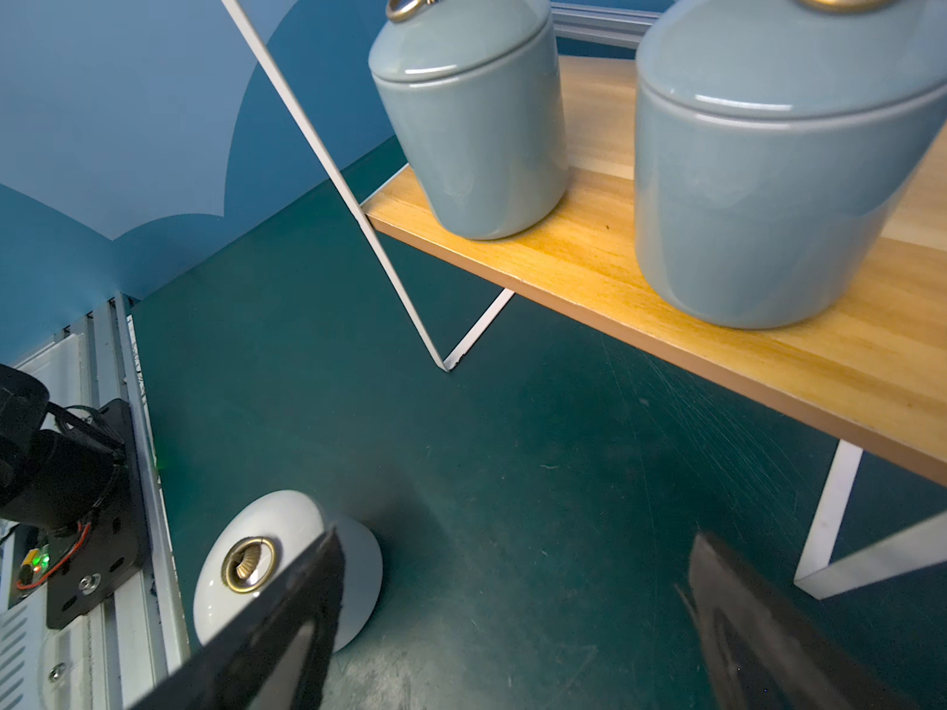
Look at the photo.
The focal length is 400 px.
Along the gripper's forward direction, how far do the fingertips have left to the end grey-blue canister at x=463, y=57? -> around 0.107 meters
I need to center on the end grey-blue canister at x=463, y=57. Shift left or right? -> left
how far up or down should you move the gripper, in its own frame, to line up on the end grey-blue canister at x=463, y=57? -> 0.107 meters up
